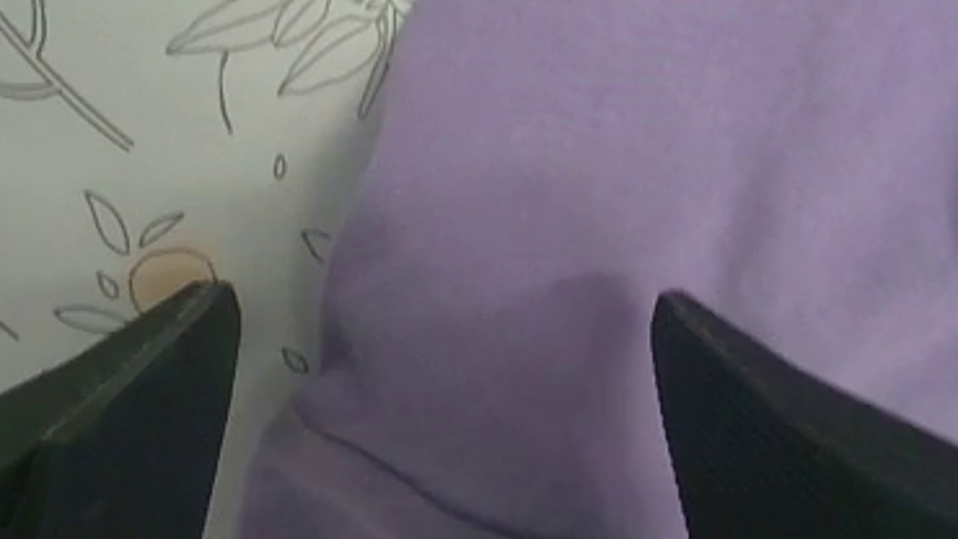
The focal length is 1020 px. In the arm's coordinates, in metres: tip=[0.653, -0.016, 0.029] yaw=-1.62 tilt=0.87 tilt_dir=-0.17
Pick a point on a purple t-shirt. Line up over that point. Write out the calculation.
Purple t-shirt: pixel (855, 14)
Spot straight below the gripper: (430, 301)
Offset right in the image ~ 0.068 m
Offset up in the image ~ 0.045 m
Image right, in the arm's axes = (cos(yaw), sin(yaw)) = (cos(-1.62), sin(-1.62)) = (-0.049, -0.999)
Image up, in the arm's axes = (-sin(yaw), cos(yaw)) = (0.999, -0.049)
Move = offset right * image right + offset up * image up = 0.068 * (-0.049, -0.999) + 0.045 * (0.999, -0.049) = (0.042, -0.070) m
Goal = tip + move = (0.653, -0.016) + (0.042, -0.070) = (0.695, -0.086) m
Distance to move = sqrt(0.042**2 + (-0.070)**2) = 0.082 m
Lined up before moving (within 0.02 m)? 0.082 >= 0.02, so no
